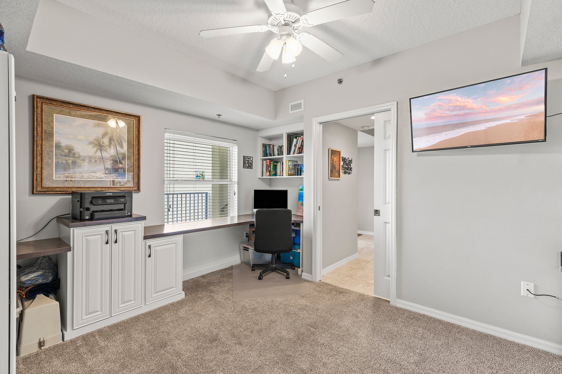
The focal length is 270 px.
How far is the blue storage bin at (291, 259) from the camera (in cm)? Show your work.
Edge pixels: (280, 258), (300, 258)
Physical size ~ 29.2 cm
Apparent size = 300 - 280 = 20 px
Depth = focal length * physical size / apparent size = 270 * 29.2 / 20 = 394.2 cm
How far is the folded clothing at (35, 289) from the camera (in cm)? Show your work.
Edge pixels: (16, 292), (60, 283)
Physical size ~ 36.3 cm
Apparent size = sqrt((60 - 16)**2 + (292 - 283)**2) = 45 px
Depth = focal length * physical size / apparent size = 270 * 36.3 / 45 = 217.8 cm
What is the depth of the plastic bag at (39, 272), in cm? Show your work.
Edge pixels: (16, 275), (57, 266)
Physical size ~ 34.7 cm
Apparent size = sqrt((57 - 16)**2 + (275 - 266)**2) = 42 px
Depth = focal length * physical size / apparent size = 270 * 34.7 / 42 = 223.1 cm
